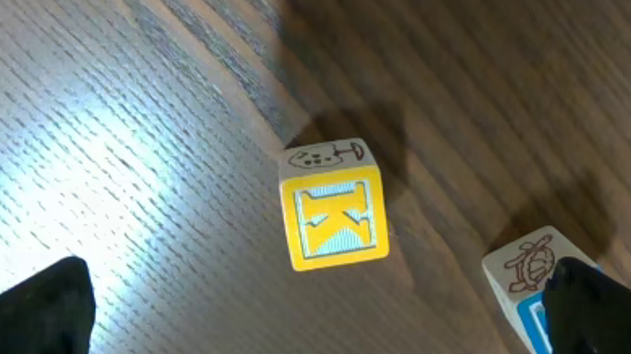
(1) Ranked by vertical place in the image, with rank 1 nearest the top edge, which of the yellow cube at (331, 189) or the white cube at (518, 265) has the higher-numbered rank?
Solution: The white cube
(2) If the image were flipped so that left becomes right, which side of the yellow cube at (331, 189) would the white cube at (518, 265) be on, right or left?
Solution: Left
(3) Tracing a straight line with your finger from the white cube at (518, 265) toward the yellow cube at (331, 189), do you move left or right?
Solution: Left
